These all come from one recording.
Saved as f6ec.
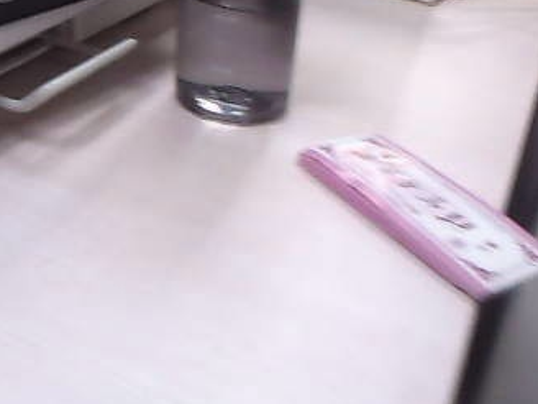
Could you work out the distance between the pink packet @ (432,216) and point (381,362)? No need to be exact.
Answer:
0.10 m
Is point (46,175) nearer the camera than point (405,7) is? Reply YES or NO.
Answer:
YES
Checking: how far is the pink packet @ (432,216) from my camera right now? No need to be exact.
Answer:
0.37 m
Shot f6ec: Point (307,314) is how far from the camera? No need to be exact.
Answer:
0.31 m
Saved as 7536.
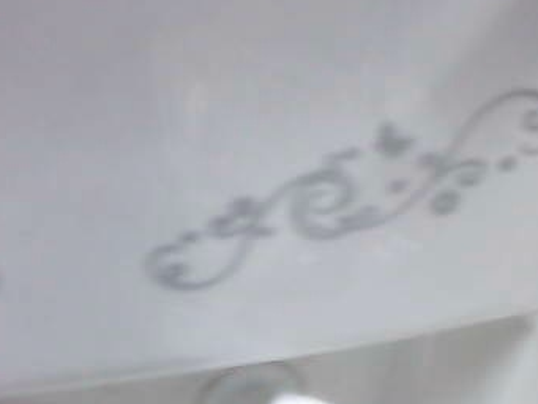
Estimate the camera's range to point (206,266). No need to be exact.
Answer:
0.14 m
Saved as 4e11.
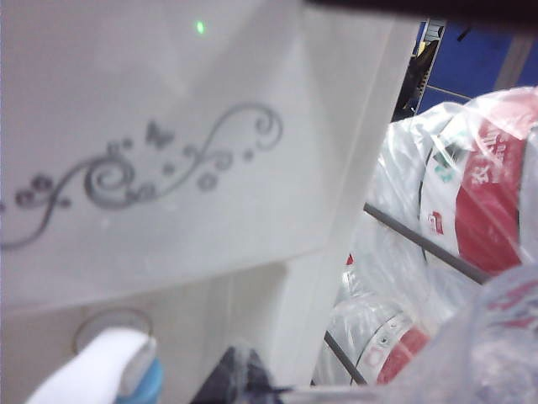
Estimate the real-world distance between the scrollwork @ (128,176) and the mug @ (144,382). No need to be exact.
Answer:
0.07 m
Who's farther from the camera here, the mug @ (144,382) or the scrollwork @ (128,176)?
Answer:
the mug
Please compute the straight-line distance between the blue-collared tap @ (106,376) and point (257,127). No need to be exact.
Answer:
0.08 m
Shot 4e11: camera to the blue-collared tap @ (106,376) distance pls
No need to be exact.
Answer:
0.11 m
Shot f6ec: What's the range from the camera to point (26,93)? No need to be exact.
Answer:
0.41 m
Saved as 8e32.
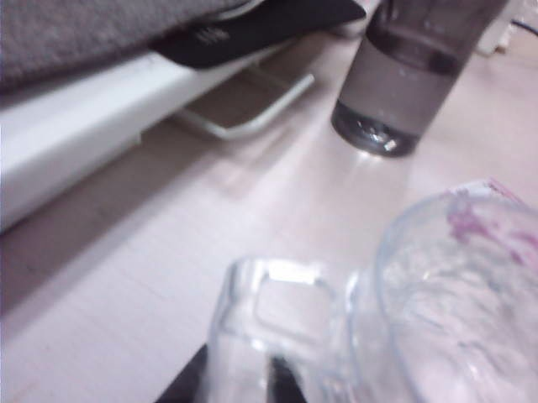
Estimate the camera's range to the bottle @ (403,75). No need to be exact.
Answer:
0.24 m
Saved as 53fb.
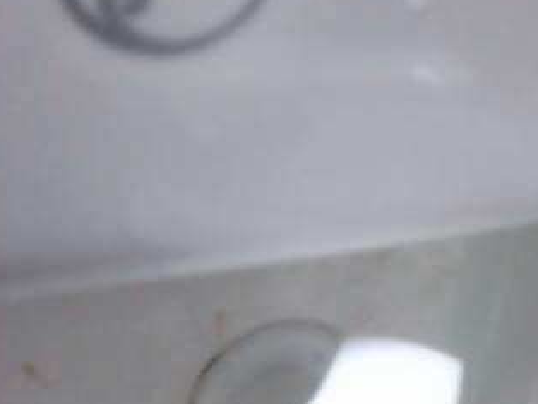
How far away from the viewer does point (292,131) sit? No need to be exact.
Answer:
0.07 m
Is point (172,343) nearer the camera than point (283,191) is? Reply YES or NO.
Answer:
NO
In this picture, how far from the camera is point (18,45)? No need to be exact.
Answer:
0.06 m
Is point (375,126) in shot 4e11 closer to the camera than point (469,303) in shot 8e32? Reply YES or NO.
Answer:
YES
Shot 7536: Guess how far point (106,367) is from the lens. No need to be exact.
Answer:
0.15 m
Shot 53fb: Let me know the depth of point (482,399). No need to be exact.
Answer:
0.16 m
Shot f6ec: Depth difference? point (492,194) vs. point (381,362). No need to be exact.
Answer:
0.12 m
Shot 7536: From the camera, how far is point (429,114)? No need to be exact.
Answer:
0.13 m
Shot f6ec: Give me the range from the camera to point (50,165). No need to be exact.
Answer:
0.38 m
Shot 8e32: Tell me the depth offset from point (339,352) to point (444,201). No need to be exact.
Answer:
0.08 m
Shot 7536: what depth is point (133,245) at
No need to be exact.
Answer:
0.13 m
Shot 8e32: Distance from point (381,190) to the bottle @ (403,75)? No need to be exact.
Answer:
0.07 m
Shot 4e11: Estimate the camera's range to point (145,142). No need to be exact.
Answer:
0.10 m
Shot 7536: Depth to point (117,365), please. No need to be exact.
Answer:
0.15 m
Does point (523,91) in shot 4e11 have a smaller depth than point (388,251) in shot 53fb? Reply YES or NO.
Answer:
NO
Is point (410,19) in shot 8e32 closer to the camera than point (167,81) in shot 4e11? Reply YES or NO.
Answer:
NO
